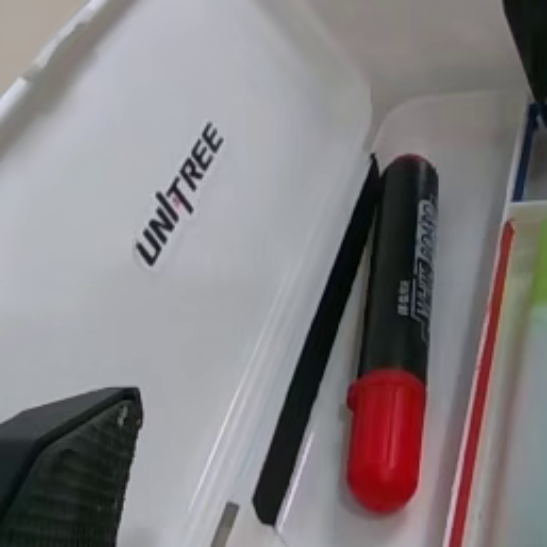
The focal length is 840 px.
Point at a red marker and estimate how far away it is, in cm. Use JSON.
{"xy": [386, 399], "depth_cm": 20.8}
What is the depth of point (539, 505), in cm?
18.9
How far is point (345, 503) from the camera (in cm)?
20.7
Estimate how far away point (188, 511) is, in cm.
19.9
